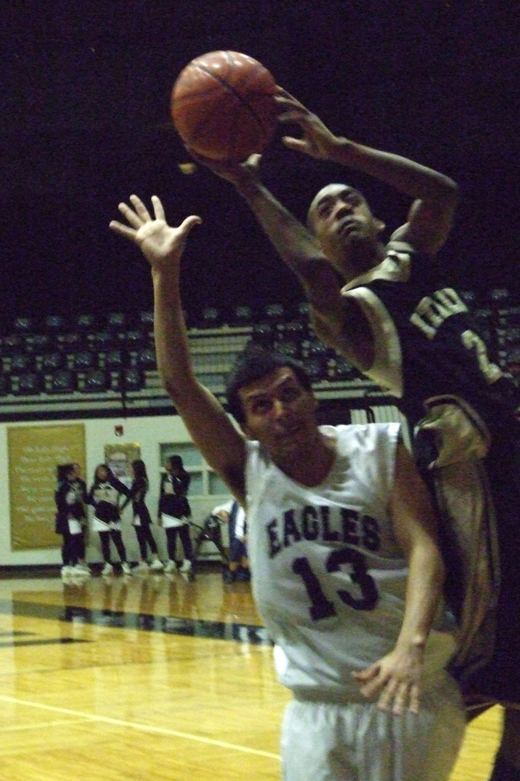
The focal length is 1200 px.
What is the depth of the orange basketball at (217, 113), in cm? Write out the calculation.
Edge pixels: (222, 50), (222, 161)
Actual span: about 28.3 cm
Span in the image = 161 - 50 = 111 px
Depth = focal length * actual span / span in the image = 1200 * 28.3 / 111 = 305.9 cm
